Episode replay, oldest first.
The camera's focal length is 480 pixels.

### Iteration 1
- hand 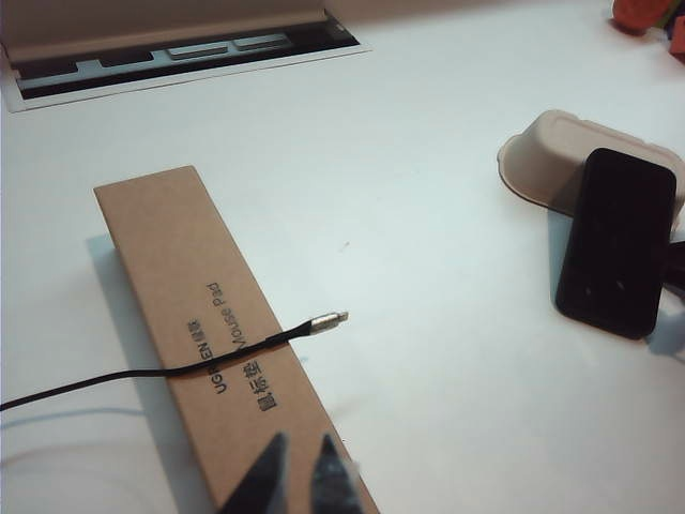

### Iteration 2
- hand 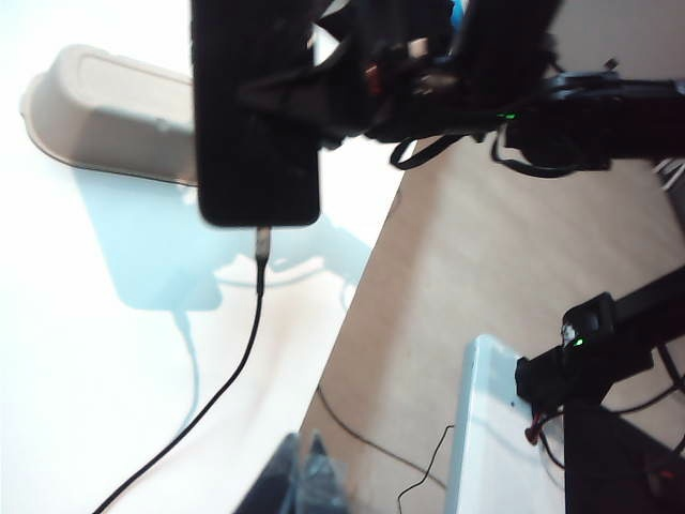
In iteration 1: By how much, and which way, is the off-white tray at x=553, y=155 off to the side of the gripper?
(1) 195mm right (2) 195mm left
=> (1) 195mm right
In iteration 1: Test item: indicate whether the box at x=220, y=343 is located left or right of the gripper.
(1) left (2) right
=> (1) left
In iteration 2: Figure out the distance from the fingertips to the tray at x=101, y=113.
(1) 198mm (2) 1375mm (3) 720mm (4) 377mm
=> (4) 377mm
